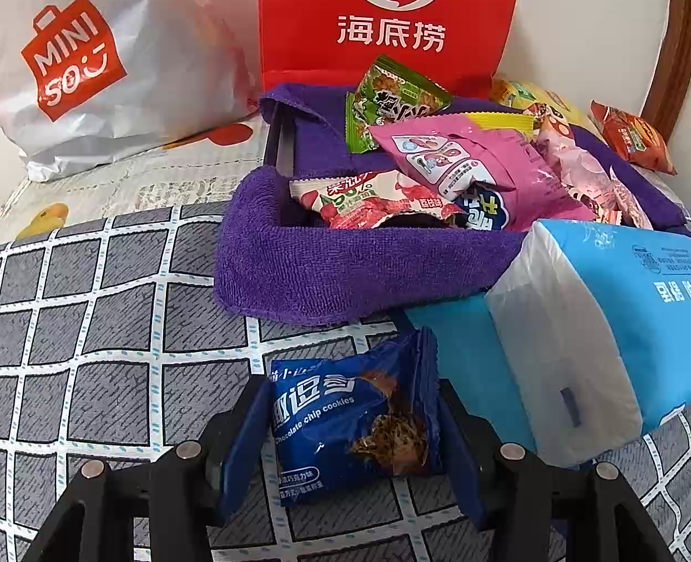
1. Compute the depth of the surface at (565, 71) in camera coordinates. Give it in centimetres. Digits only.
37.5
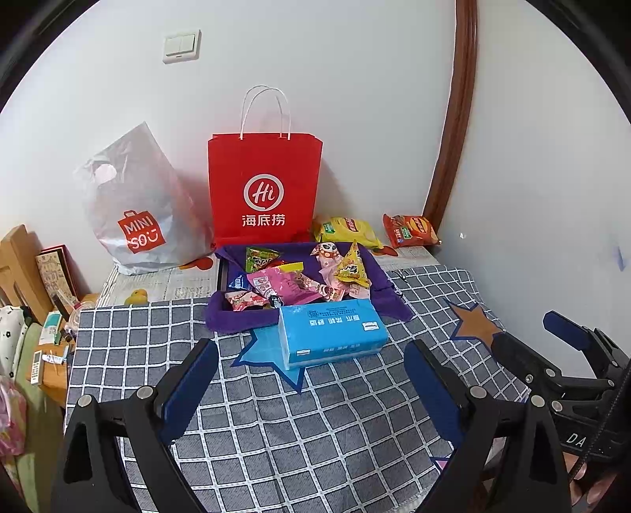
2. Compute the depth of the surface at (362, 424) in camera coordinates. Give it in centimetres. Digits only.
28.0
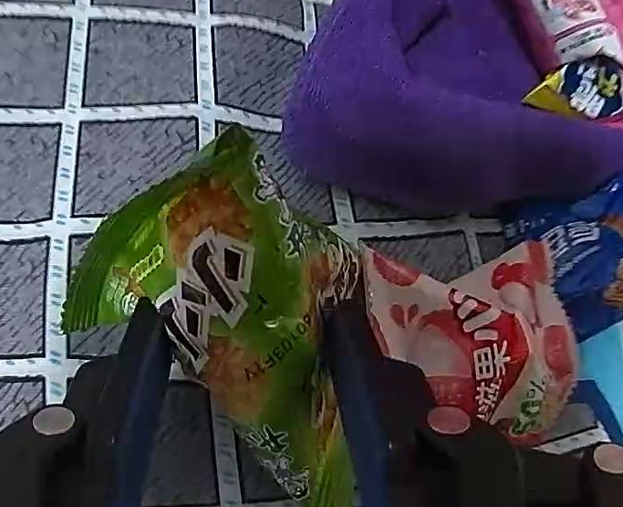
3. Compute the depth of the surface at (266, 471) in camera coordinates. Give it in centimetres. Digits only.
14.0
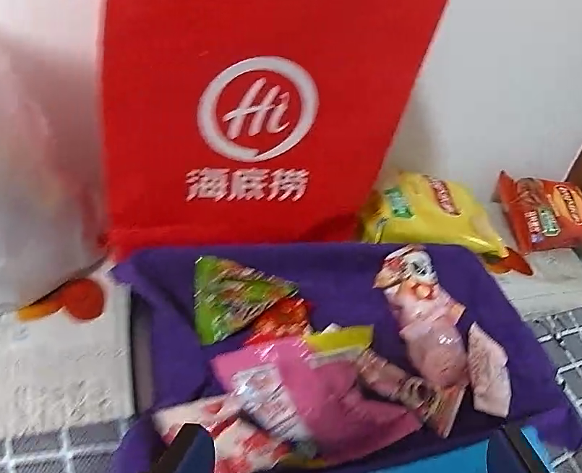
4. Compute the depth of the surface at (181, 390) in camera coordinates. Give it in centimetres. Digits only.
28.9
